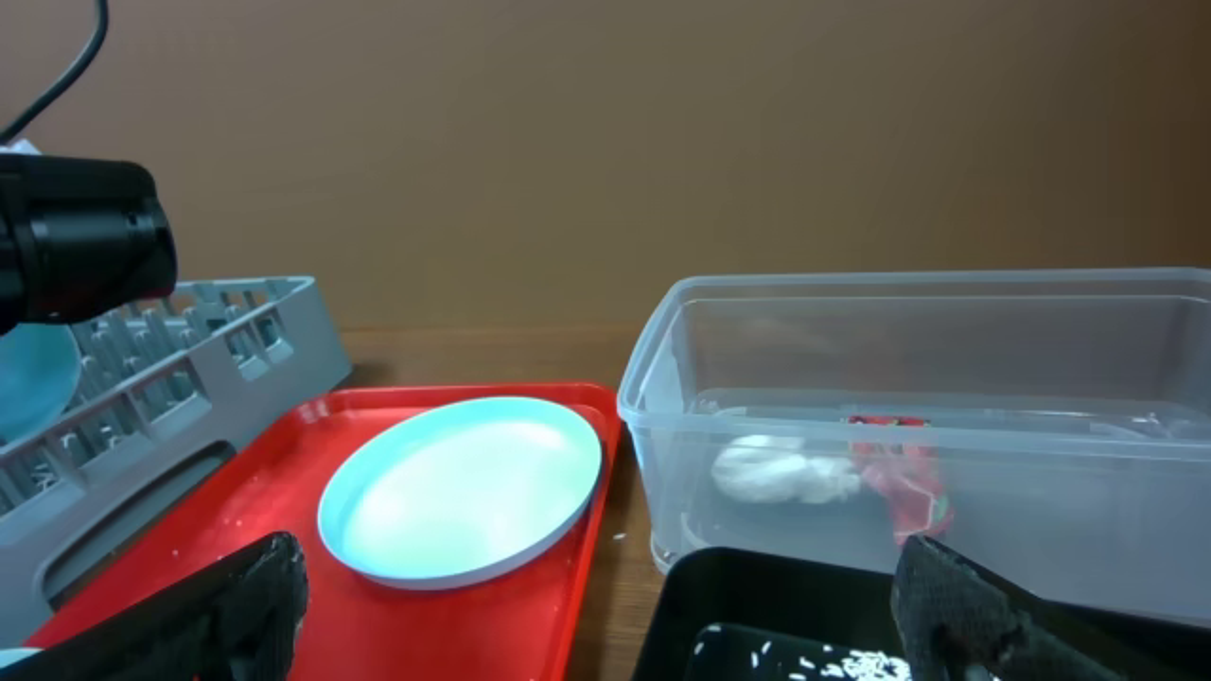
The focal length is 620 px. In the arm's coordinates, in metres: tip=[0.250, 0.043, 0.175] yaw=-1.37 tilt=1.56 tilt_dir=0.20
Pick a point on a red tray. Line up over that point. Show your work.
Red tray: at (485, 630)
Where the gripper would land: below the image
Error right in the image ≈ -0.083 m
Error up in the image ≈ 0.145 m
Image right, in the arm's axes = (cos(yaw), sin(yaw)) = (cos(-1.37), sin(-1.37)) = (0.199, -0.980)
Image up, in the arm's axes = (-sin(yaw), cos(yaw)) = (0.980, 0.199)
Move = error right × image right + error up × image up = -0.083 × (0.199, -0.980) + 0.145 × (0.980, 0.199) = (0.126, 0.110) m
Target = tip + move = (0.250, 0.043) + (0.126, 0.110) = (0.376, 0.153) m
Length of the move = √(0.126² + 0.110²) = 0.167 m
Lined up before moving (within 0.02 m)? 0.167 ≥ 0.02, so no
